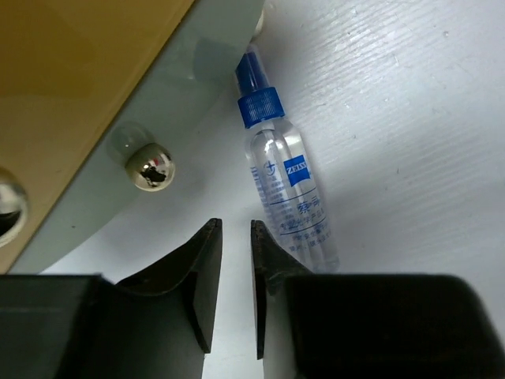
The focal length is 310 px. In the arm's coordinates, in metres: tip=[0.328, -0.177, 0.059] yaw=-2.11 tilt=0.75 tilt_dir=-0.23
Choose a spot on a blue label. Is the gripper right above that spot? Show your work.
Blue label: pixel (297, 170)
Spot straight below the gripper: (260, 205)
Gap right in the picture ≈ 0.025 m
Gap up in the picture ≈ 0.026 m
Picture right, in the arm's axes = (cos(yaw), sin(yaw)) = (cos(-2.11), sin(-2.11)) = (-0.513, -0.858)
Picture up, in the arm's axes = (-sin(yaw), cos(yaw)) = (0.858, -0.513)
Move = gap right × picture right + gap up × picture up = 0.025 × (-0.513, -0.858) + 0.026 × (0.858, -0.513) = (0.009, -0.035) m
New position = tip + move = (0.328, -0.177) + (0.009, -0.035) = (0.337, -0.212) m
Length of the move = √(0.009² + (-0.035)²) = 0.036 m
Lined up (within 0.02 m)? 0.036 ≥ 0.02, so no
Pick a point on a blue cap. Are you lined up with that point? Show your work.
Blue cap: pixel (260, 104)
Spot straight below the gripper: (260, 205)
Gap right in the picture ≈ 0.005 m
Gap up in the picture ≈ 0.060 m
Picture right, in the arm's axes = (cos(yaw), sin(yaw)) = (cos(-2.11), sin(-2.11)) = (-0.513, -0.858)
Picture up, in the arm's axes = (-sin(yaw), cos(yaw)) = (0.858, -0.513)
Move = gap right × picture right + gap up × picture up = 0.005 × (-0.513, -0.858) + 0.060 × (0.858, -0.513) = (0.049, -0.035) m
New position = tip + move = (0.328, -0.177) + (0.049, -0.035) = (0.377, -0.212) m
Length of the move = √(0.049² + (-0.035)²) = 0.060 m
Lined up (within 0.02 m)? 0.060 ≥ 0.02, so no
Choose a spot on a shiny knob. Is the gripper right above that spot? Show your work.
Shiny knob: pixel (150, 167)
Spot straight below the gripper: (260, 205)
Gap right in the picture ≈ -0.037 m
Gap up in the picture ≈ 0.029 m
Picture right, in the arm's axes = (cos(yaw), sin(yaw)) = (cos(-2.11), sin(-2.11)) = (-0.513, -0.858)
Picture up, in the arm's axes = (-sin(yaw), cos(yaw)) = (0.858, -0.513)
Move = gap right × picture right + gap up × picture up = -0.037 × (-0.513, -0.858) + 0.029 × (0.858, -0.513) = (0.044, 0.017) m
New position = tip + move = (0.328, -0.177) + (0.044, 0.017) = (0.372, -0.160) m
Length of the move = √(0.044² + 0.017²) = 0.047 m
Lined up (within 0.02 m)? 0.047 ≥ 0.02, so no
